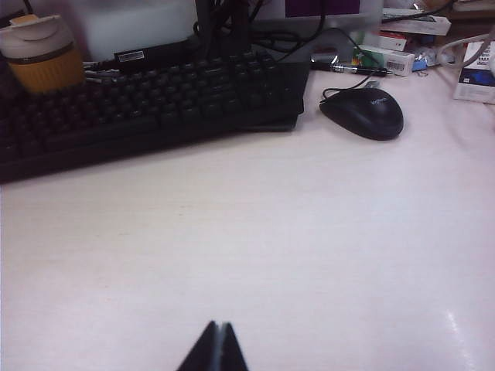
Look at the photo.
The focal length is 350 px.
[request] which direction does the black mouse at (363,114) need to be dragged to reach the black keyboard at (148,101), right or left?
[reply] left
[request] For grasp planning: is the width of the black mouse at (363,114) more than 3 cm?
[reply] yes
